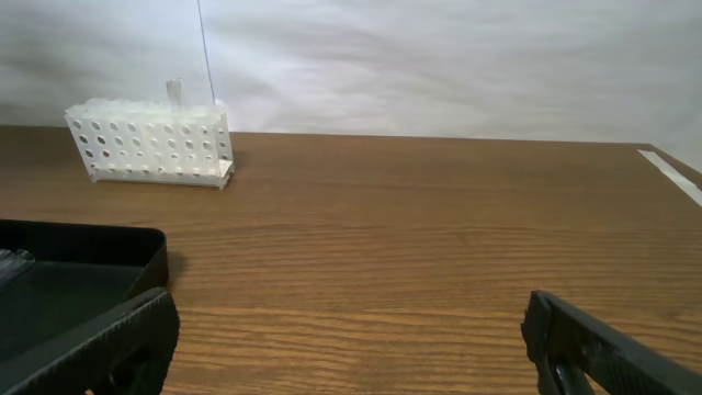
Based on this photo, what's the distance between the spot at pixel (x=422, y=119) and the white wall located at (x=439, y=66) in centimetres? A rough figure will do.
9
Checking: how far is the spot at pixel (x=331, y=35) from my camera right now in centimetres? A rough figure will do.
54
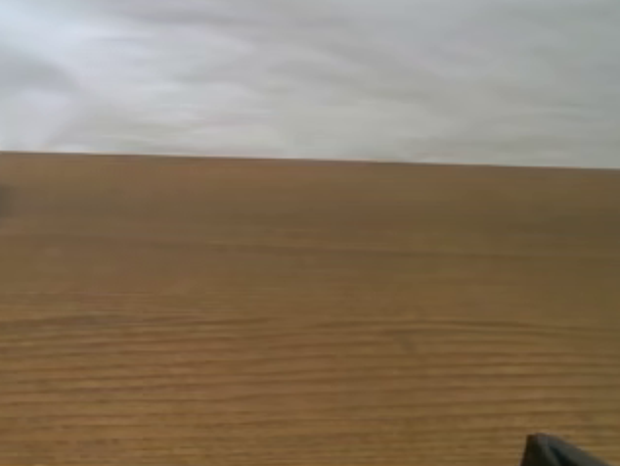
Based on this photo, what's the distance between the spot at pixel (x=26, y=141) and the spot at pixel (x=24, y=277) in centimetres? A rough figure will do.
23
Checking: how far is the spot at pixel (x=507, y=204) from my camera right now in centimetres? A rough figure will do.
61
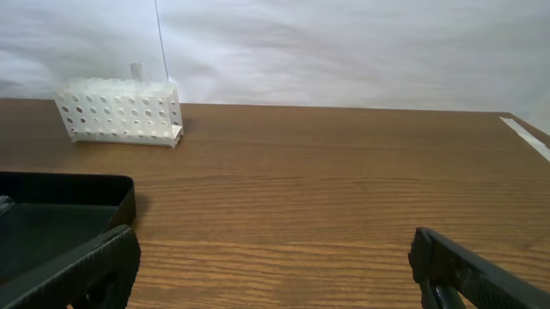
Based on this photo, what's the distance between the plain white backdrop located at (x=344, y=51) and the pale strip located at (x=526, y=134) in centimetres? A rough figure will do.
40
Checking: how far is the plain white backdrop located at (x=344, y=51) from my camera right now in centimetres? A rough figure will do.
57
